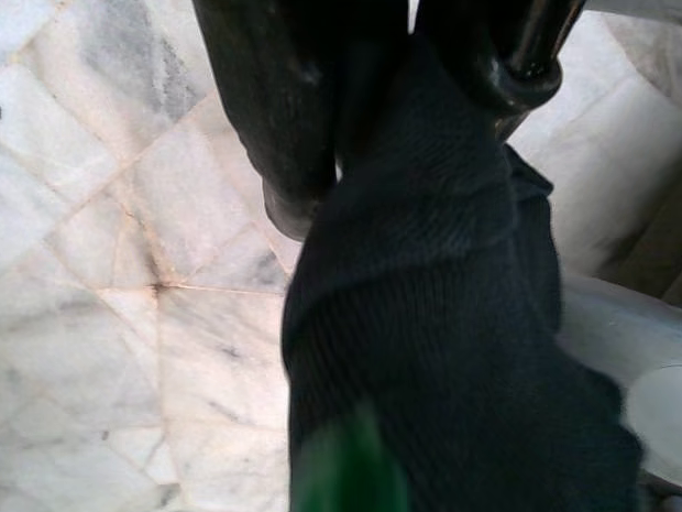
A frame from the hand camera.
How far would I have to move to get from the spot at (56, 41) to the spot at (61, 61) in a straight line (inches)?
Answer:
1.2 inches
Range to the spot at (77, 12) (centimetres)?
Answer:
71.2 centimetres
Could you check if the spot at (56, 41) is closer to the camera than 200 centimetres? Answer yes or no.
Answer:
yes
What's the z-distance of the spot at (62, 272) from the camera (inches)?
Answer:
34.6 inches
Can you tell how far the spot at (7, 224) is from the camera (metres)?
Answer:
0.837 metres
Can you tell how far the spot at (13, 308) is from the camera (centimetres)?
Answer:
90.4 centimetres
